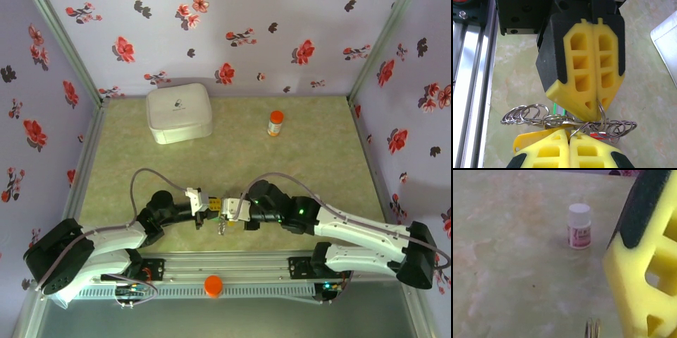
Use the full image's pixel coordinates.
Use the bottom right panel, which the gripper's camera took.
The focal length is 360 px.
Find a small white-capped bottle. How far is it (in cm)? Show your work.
Position in the image: (579, 226)
Edge pixels: (579, 203), (579, 249)
Size in pixels = 249 - 203 = 46 px
True size ~ 5.7 cm
Depth = focal length * true size / size in pixels = 360 * 5.7 / 46 = 44.6 cm
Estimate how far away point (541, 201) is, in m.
0.57
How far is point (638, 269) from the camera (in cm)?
9.3
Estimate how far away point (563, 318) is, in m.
0.34
